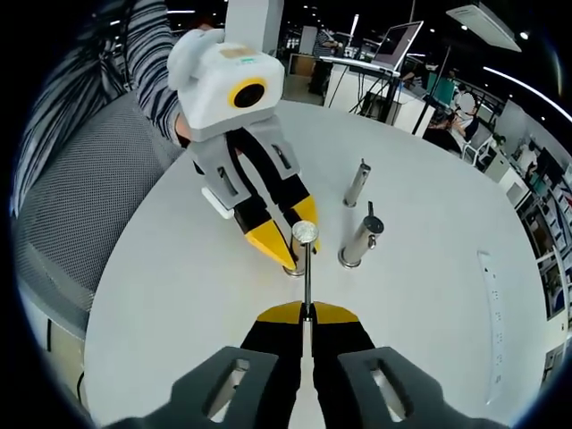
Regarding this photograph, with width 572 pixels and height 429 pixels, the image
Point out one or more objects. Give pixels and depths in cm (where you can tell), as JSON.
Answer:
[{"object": "cotter pin", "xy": [306, 280]}, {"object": "metal pin", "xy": [304, 234], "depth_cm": 13.2}]

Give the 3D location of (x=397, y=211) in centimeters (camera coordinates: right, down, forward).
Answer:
(14.8, -1.2, 25.5)

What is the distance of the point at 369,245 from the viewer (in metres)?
0.14

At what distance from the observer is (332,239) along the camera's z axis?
211 mm

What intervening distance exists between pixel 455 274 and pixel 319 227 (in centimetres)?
21.9

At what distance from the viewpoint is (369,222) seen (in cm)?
14.9

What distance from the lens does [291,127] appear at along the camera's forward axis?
372 millimetres

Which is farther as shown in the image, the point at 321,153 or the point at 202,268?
the point at 321,153

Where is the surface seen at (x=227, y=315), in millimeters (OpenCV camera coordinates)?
(-63, 86, 145)

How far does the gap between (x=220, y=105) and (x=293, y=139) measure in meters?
0.26

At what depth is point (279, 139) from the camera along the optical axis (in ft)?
0.51

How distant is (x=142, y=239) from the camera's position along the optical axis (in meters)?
0.17

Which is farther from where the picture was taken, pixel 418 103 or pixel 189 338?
pixel 418 103

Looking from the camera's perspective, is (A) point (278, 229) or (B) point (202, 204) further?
(B) point (202, 204)

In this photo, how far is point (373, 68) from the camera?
1.341 feet

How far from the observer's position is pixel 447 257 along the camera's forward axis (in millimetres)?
214

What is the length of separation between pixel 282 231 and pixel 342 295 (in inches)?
3.72

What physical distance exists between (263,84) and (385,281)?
0.21 metres
